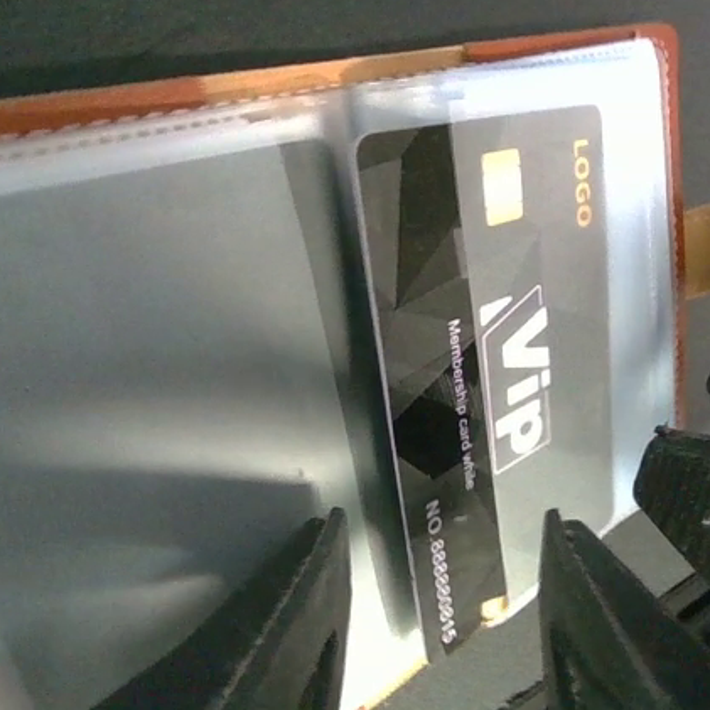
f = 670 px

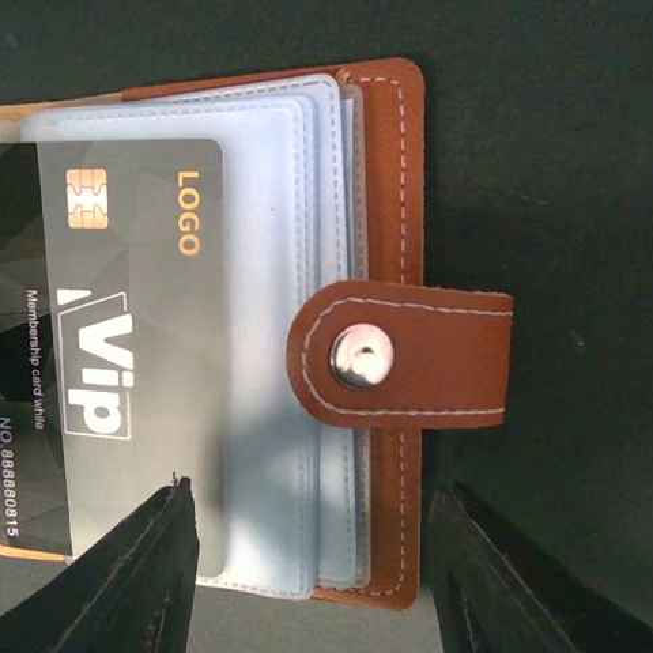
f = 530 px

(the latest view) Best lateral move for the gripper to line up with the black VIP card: left.
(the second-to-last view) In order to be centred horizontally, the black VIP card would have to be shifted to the left.
